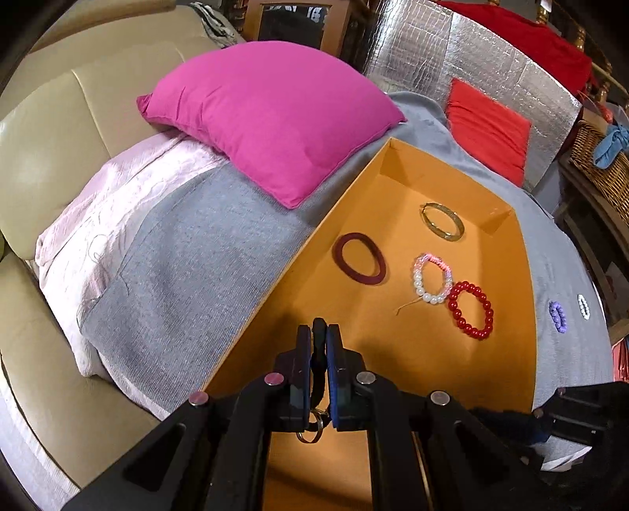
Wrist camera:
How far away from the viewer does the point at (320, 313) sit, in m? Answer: approx. 0.179 m
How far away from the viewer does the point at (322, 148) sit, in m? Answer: approx. 0.234 m
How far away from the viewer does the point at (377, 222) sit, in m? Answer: approx. 0.249 m
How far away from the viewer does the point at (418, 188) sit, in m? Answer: approx. 0.303 m
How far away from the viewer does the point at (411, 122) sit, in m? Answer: approx. 0.484 m
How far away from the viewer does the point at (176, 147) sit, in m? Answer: approx. 0.329 m
